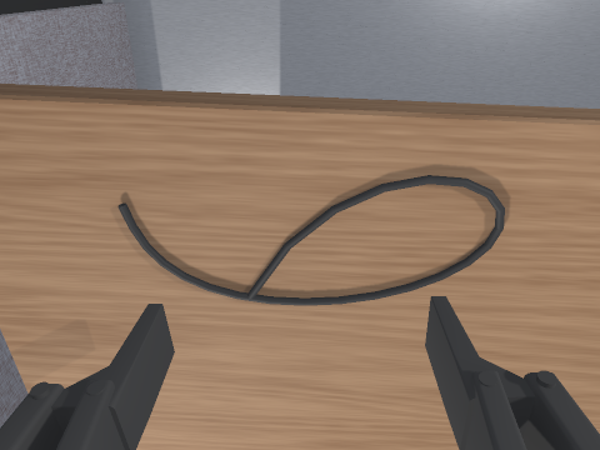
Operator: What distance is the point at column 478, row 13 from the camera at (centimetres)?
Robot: 77.9cm
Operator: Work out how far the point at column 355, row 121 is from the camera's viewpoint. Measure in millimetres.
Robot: 237mm
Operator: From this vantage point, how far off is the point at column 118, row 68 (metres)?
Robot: 0.803m
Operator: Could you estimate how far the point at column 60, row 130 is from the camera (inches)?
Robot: 9.9in
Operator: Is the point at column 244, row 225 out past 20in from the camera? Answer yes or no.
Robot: no
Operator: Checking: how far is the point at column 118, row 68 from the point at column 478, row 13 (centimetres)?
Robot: 66.4cm
